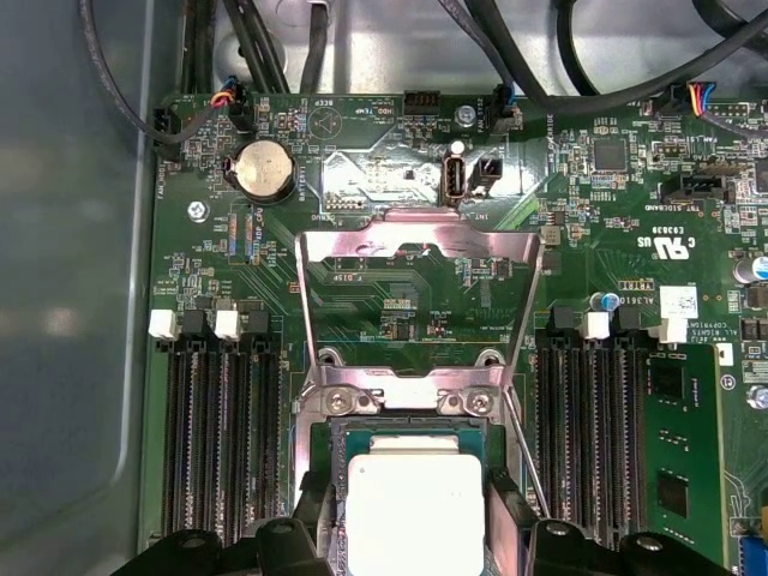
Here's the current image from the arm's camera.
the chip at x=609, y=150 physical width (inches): 0.4
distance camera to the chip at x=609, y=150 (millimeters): 169
